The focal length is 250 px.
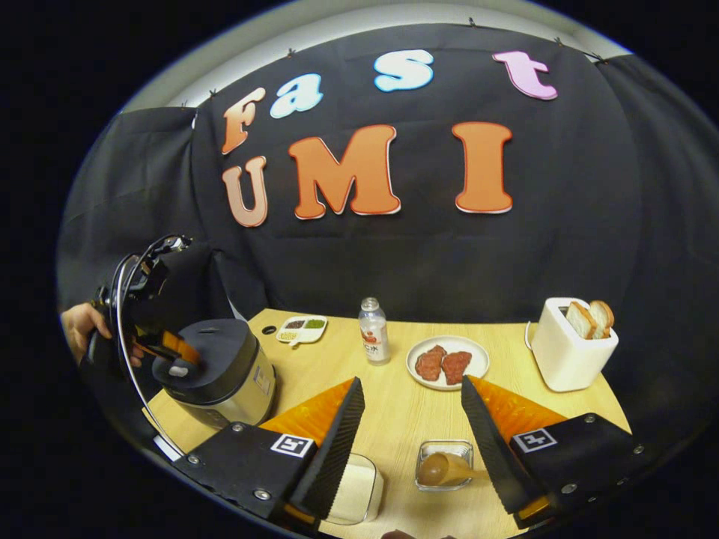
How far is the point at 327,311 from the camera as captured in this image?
0.933 metres

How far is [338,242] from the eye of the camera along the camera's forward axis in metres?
0.792

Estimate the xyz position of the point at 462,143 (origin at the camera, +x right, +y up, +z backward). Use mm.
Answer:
(259, 396, -526)

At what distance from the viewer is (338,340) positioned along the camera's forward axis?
71.0cm

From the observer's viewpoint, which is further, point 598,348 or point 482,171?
point 482,171

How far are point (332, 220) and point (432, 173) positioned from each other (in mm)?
353

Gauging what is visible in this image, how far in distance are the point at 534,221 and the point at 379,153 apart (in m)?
0.497

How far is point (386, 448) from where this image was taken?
12.08 inches

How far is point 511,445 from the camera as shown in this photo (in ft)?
0.162

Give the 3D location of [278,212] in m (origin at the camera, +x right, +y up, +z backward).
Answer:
(-0.307, 0.238, -0.842)

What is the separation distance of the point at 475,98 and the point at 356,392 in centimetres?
78.1

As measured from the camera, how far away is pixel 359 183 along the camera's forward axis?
0.682 m

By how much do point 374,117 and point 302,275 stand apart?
0.673 metres

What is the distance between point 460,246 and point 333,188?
439 millimetres

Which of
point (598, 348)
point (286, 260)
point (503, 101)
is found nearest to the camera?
point (598, 348)

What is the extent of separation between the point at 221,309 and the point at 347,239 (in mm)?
1028

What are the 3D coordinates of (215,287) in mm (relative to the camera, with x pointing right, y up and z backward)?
(-881, -111, -1261)

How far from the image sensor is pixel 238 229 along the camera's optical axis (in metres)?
1.005

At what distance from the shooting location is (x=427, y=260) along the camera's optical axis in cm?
69.7

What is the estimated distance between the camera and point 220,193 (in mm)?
958

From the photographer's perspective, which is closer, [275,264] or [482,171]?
[482,171]

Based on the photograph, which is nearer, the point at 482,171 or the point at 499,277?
the point at 482,171

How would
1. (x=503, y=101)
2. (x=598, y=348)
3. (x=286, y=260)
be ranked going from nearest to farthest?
1. (x=598, y=348)
2. (x=503, y=101)
3. (x=286, y=260)
